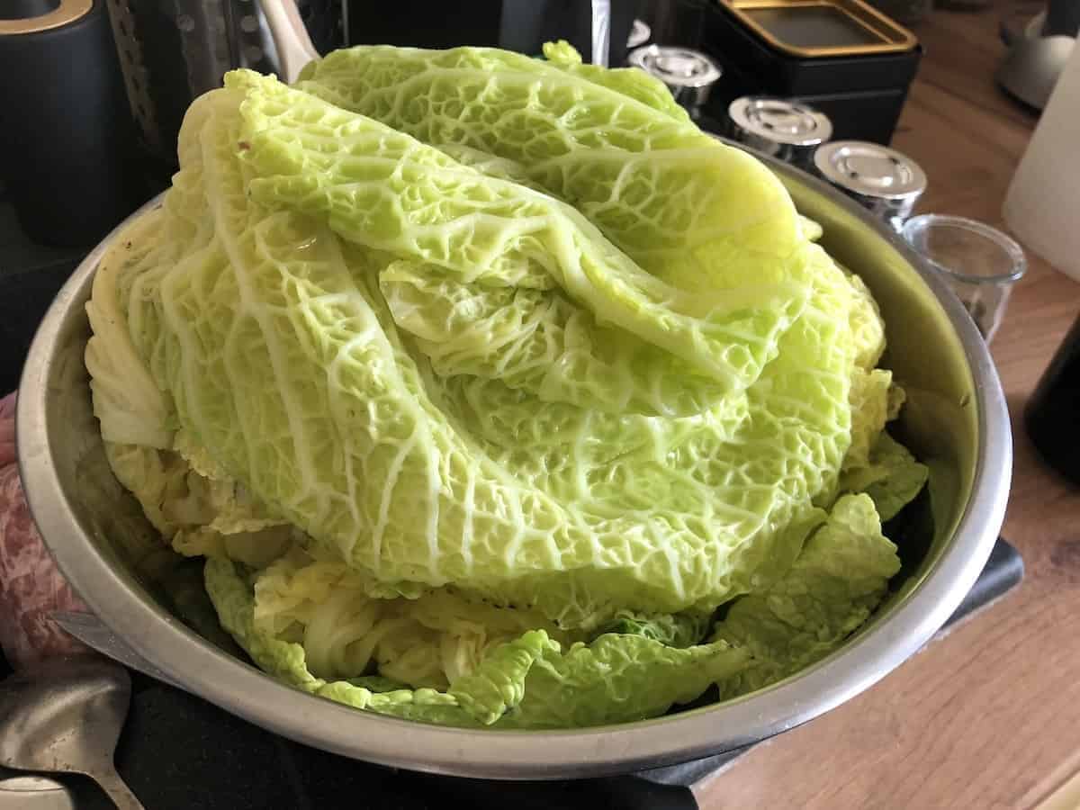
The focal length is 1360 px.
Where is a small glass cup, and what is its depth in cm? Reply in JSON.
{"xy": [970, 264], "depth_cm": 59.0}
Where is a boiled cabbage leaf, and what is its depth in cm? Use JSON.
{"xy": [812, 598], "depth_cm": 39.1}
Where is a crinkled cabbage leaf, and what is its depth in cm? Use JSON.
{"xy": [495, 393], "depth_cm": 36.5}
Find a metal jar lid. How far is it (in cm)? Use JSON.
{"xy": [873, 177], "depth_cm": 59.5}
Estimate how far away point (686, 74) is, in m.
0.666
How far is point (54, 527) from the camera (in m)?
0.358
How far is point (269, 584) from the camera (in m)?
0.375
